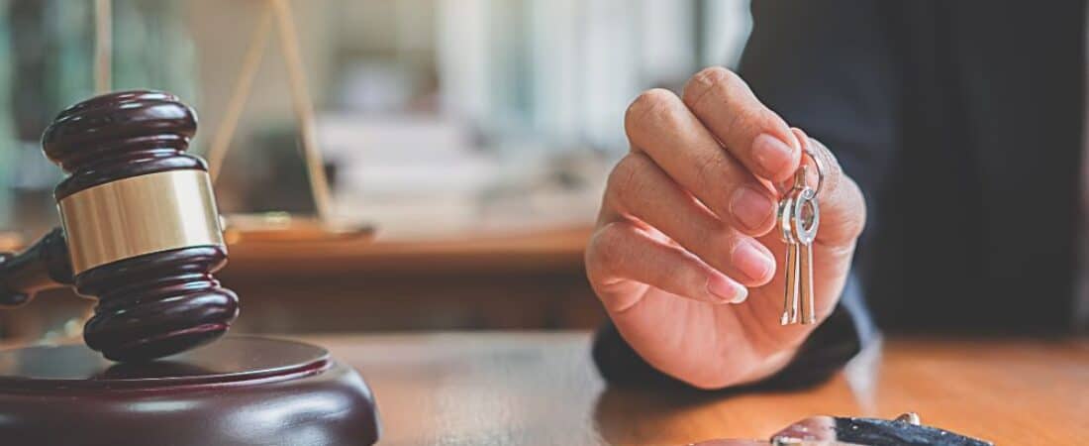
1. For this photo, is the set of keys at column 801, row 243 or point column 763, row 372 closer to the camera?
I'd say the set of keys at column 801, row 243.
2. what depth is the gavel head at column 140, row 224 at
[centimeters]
It's roughly 66.8 centimeters from the lens.
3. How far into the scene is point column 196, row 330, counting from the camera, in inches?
About 26.7 inches.
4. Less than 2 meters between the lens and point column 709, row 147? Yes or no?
Yes.
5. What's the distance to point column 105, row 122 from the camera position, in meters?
I'd say 0.662 meters.
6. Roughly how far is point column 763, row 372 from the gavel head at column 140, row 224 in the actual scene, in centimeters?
Close to 28.2 centimeters.
